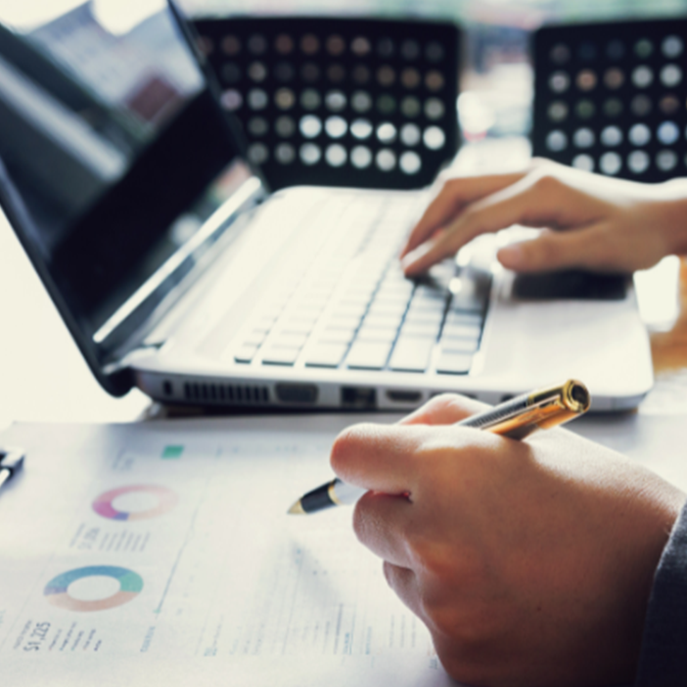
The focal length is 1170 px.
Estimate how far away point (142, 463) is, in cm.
52.4
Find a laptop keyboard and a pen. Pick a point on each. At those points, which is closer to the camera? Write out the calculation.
Laptop keyboard: pixel (367, 304), depth ≈ 61.4 cm
Pen: pixel (490, 420), depth ≈ 44.3 cm
Depths: 44.3 < 61.4
Closer to the camera: pen
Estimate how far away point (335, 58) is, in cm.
83.5
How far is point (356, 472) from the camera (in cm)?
44.5
